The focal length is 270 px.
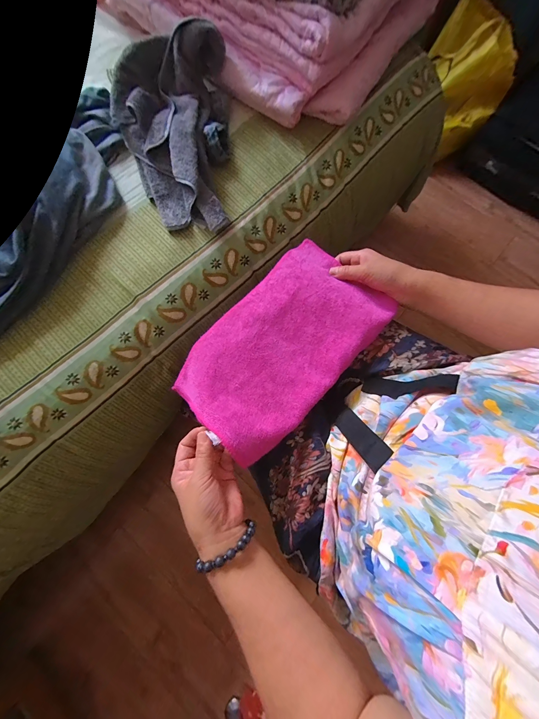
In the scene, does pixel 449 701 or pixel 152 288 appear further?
pixel 152 288

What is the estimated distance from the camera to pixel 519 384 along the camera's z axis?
0.226 m

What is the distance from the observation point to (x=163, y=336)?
45.3 centimetres

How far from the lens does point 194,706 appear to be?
0.678 meters

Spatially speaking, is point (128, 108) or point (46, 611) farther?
point (46, 611)

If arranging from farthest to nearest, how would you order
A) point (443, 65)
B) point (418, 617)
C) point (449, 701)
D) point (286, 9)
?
1. point (443, 65)
2. point (286, 9)
3. point (418, 617)
4. point (449, 701)

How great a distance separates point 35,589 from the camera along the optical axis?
688 mm

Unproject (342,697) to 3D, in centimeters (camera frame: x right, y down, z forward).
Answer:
(6.3, 29.2, 23.2)

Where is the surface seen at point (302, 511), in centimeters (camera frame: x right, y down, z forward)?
(4.2, 19.3, 34.1)

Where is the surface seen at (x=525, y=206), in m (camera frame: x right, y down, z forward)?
(0.982, -0.587, 1.028)

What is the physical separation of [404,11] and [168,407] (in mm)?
899

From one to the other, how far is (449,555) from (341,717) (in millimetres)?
180

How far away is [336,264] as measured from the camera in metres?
0.437

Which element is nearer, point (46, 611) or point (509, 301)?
point (509, 301)

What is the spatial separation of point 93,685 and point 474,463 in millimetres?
1053

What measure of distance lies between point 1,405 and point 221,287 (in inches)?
14.66

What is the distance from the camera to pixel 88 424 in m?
0.434

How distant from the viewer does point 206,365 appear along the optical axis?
0.364 m

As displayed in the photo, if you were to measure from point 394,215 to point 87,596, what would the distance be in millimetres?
1538

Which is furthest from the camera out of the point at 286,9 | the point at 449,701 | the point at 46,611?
the point at 46,611

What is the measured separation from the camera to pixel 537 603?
139 millimetres

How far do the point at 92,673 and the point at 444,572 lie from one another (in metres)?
0.990

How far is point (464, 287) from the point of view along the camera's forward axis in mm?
365
